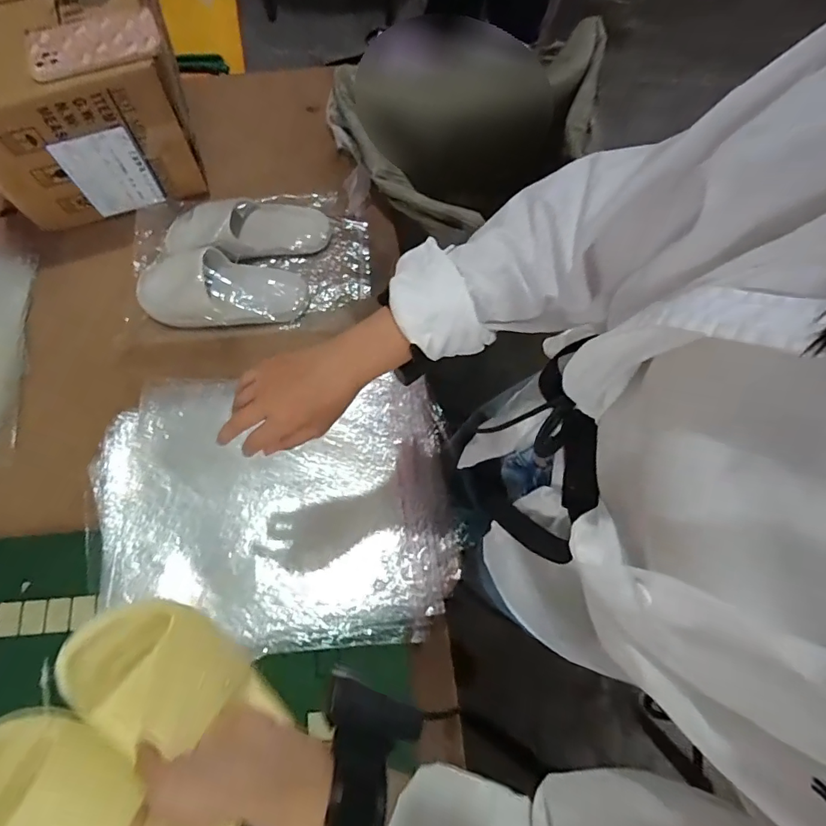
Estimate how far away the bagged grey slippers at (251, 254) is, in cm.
75.2
